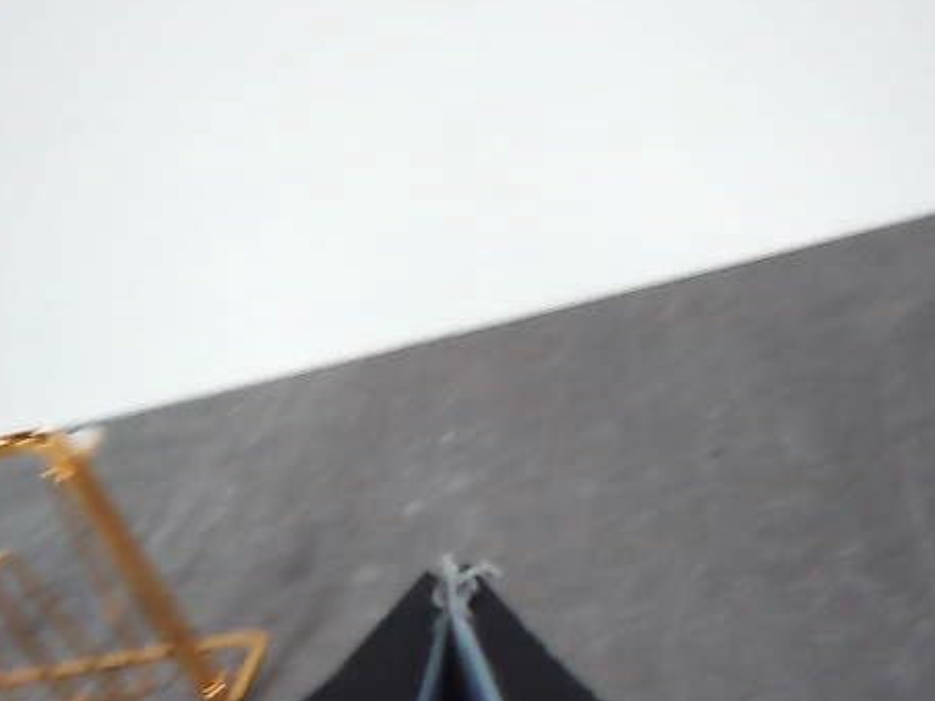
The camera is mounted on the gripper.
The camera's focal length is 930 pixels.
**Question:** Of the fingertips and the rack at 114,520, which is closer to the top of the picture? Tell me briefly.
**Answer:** The rack at 114,520 is closer to the top edge than the fingertips.

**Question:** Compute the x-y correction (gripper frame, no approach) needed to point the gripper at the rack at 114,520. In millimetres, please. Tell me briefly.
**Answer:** It's 149 mm left and 118 mm down.

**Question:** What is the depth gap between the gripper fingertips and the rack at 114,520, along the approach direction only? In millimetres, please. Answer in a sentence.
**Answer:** The forward distance from the fingertips along the approach axis to the rack at 114,520 is 257 mm.

